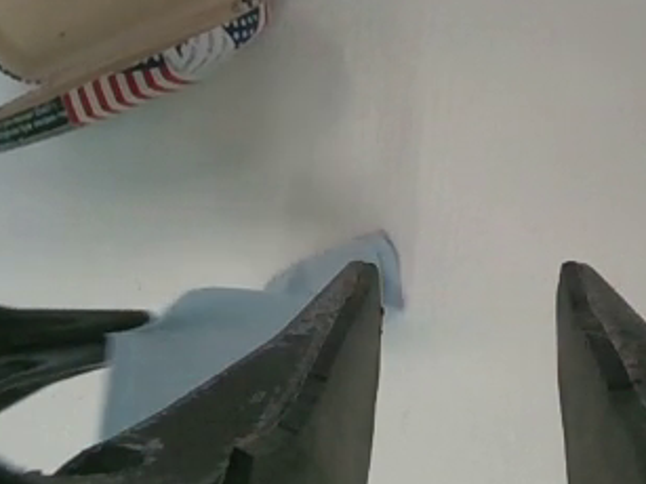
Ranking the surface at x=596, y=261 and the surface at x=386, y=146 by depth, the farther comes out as the surface at x=386, y=146.
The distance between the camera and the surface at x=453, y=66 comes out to 31 cm.
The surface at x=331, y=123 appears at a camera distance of 34 cm.
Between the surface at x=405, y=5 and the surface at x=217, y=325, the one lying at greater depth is the surface at x=405, y=5.
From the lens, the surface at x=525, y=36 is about 30 cm away.
